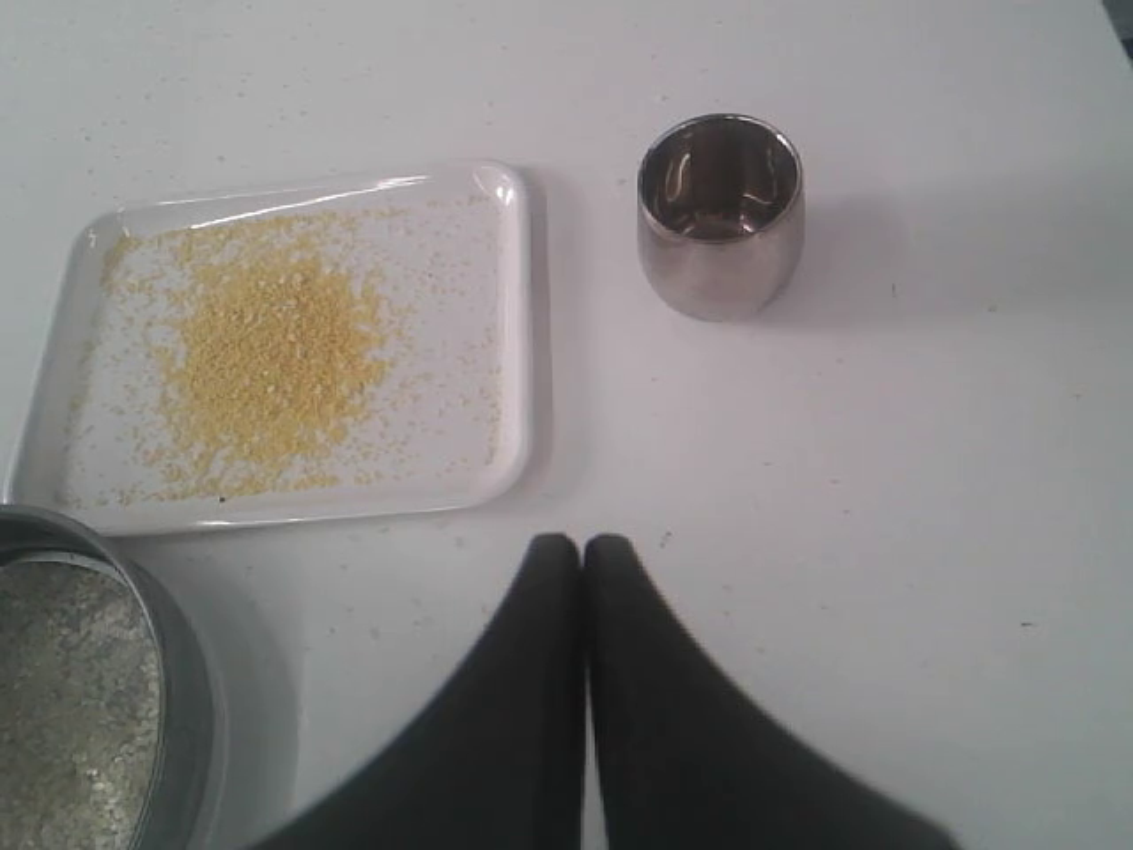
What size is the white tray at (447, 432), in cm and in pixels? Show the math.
Real size ~ 26.6 cm
Opposite edges: (41, 370), (528, 330)
Size in the image = sqrt((528 - 41)**2 + (370 - 330)**2) = 489 px
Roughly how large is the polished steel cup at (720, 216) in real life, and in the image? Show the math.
Real size ~ 9.2 cm
Opposite edges: (720, 114), (720, 319)
Size in the image = 319 - 114 = 205 px
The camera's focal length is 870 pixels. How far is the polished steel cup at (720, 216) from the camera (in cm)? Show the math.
Distance from the camera = focal length * real size / size in the image = 870 * 9.2 / 205 = 39.0 cm
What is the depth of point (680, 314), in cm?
43.5
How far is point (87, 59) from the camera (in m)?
0.59
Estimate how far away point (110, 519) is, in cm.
43.1
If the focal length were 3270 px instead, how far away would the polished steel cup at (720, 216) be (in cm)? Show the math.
Distance from the camera = focal length * real size / size in the image = 3270 * 9.2 / 205 = 146.8 cm
